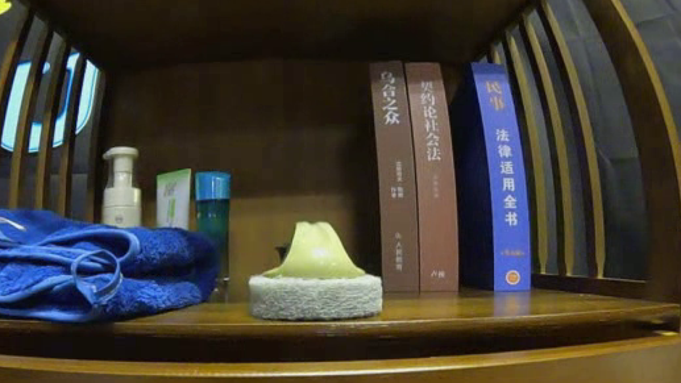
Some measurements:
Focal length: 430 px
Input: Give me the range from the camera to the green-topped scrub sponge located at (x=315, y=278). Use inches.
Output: About 8.2 inches
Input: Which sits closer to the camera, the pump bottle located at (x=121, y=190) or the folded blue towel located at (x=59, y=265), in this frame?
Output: The folded blue towel
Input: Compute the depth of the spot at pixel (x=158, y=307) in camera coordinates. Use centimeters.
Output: About 21.9 centimeters
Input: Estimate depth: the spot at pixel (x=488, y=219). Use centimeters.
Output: About 40.1 centimeters
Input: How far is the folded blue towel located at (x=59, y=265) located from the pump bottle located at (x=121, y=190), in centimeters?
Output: About 25.4 centimeters
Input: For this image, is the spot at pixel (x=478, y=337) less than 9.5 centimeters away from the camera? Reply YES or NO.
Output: NO
